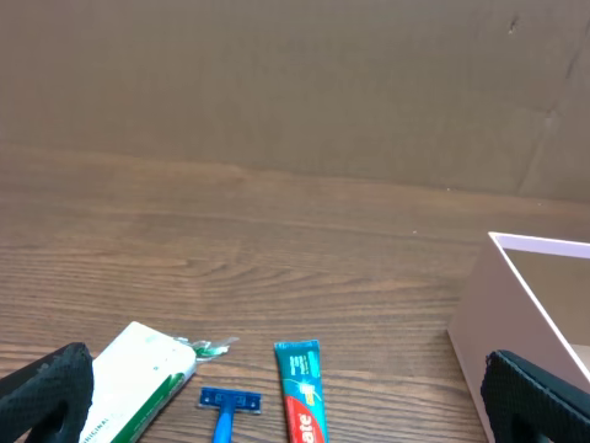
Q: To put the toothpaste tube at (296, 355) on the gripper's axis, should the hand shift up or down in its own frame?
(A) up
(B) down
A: B
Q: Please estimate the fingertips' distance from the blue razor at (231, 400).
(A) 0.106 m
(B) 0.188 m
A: B
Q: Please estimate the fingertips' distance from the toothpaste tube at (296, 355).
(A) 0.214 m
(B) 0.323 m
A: A
